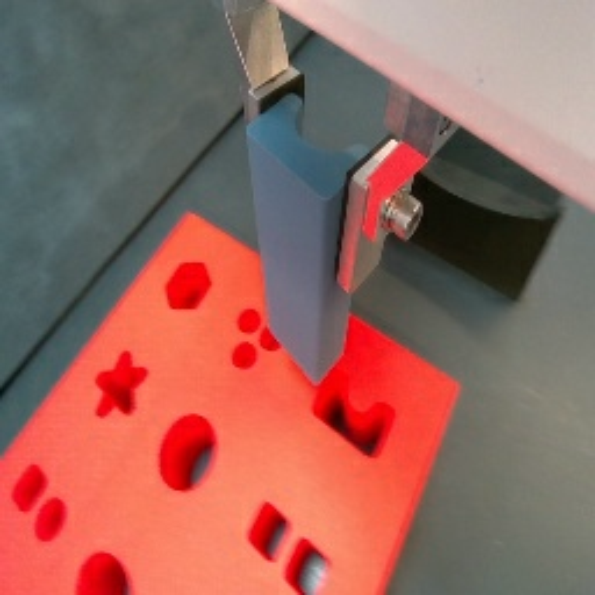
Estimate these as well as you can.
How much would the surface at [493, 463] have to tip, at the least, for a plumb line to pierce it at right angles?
0°
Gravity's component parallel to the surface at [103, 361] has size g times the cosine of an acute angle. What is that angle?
90°
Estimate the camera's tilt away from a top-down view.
34°
